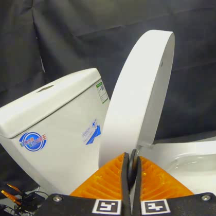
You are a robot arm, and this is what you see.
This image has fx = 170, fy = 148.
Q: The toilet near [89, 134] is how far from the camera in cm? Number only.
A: 41.0
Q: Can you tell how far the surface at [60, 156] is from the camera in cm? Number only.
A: 32.9
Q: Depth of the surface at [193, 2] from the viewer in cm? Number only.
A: 71.4
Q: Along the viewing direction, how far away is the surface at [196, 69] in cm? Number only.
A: 89.1
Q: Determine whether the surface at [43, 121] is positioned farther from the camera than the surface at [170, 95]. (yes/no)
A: no
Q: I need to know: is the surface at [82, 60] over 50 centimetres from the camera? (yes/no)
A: yes
